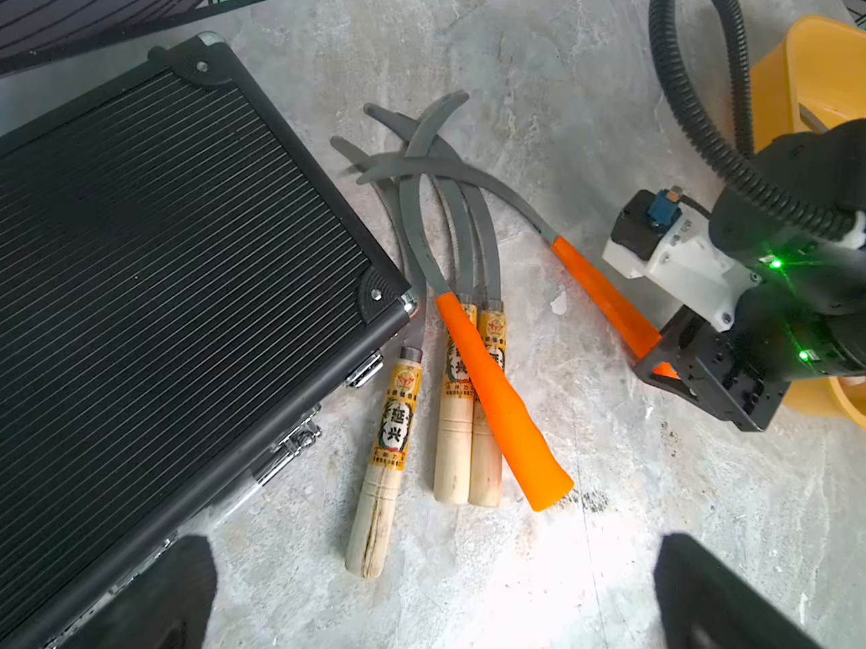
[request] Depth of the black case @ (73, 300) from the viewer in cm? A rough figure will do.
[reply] 23 centimetres.
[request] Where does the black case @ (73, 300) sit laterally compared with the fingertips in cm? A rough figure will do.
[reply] Left: 18 centimetres.
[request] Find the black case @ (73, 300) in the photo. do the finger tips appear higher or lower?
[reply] Lower.
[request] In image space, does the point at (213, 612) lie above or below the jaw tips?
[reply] Below.
